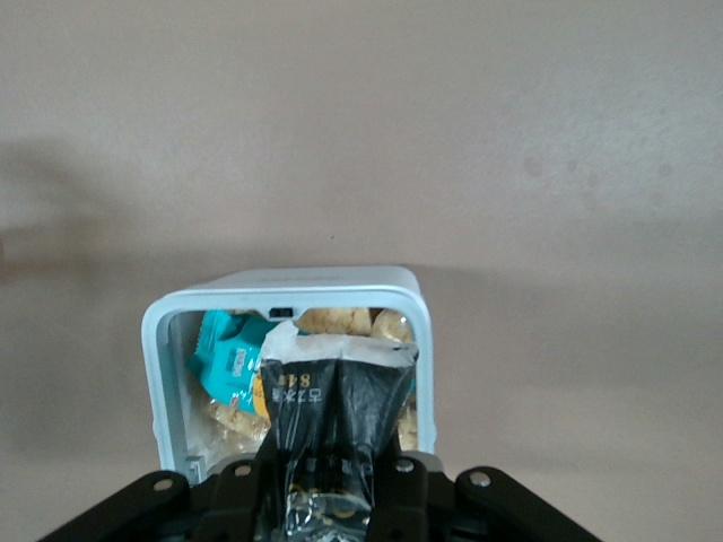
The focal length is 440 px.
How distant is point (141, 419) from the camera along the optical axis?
37.3cm

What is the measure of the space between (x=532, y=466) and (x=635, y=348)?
0.12m

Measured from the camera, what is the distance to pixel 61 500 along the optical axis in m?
0.40

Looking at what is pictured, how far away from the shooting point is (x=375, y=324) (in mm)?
262

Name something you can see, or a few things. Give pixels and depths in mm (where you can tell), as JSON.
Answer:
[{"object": "dark snack wrapper", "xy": [332, 396], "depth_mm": 121}, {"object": "bin", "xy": [282, 280]}]

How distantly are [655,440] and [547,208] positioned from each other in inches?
7.78

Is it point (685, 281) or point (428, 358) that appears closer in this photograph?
point (428, 358)

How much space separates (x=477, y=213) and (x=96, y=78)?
305 mm

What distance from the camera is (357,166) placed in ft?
1.05

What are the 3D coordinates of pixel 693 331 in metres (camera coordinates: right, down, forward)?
(0.238, 0.043, 0.314)

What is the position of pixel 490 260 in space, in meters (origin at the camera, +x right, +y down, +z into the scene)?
(0.093, -0.009, 0.320)

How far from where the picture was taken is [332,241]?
12.99 inches

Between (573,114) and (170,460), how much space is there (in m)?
0.33

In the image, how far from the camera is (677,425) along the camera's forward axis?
0.33 meters

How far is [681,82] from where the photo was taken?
0.946 feet

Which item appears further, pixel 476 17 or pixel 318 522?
pixel 476 17

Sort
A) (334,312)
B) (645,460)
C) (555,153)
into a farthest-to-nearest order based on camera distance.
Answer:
1. (645,460)
2. (555,153)
3. (334,312)

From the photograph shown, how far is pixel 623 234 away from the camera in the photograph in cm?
30.8
